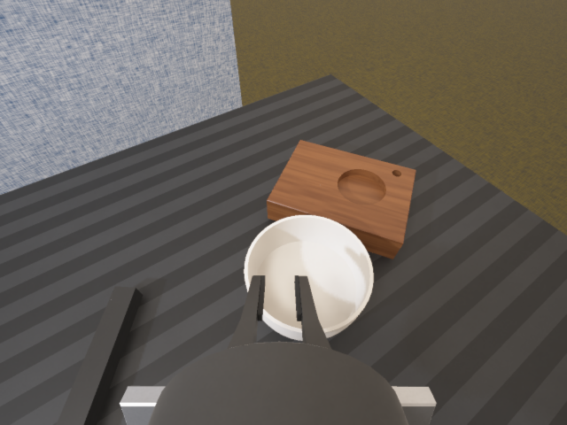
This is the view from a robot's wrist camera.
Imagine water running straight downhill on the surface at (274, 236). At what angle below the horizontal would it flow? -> About 86°.
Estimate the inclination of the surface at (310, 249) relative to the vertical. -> About 90°.
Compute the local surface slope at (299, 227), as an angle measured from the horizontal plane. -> About 86°.
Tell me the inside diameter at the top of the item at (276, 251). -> About 3.0 in.
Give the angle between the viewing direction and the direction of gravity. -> About 37°.
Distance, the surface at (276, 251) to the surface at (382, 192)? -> About 4.0 in.
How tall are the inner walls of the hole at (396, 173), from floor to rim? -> About 0.2 in.
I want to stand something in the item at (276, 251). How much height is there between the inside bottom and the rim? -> About 1.1 in.
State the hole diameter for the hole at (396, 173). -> About 0.3 in.
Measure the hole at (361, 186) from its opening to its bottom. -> About 0.3 in.
